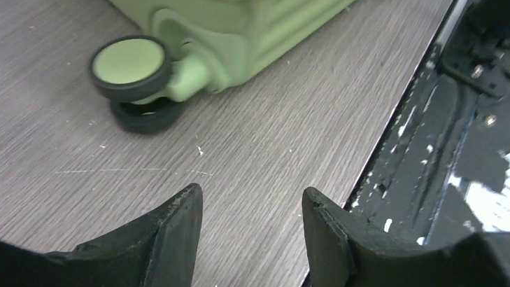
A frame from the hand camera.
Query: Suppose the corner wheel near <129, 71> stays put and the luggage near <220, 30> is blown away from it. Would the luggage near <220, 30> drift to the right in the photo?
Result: Yes.
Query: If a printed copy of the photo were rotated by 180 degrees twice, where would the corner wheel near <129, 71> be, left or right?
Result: Left.
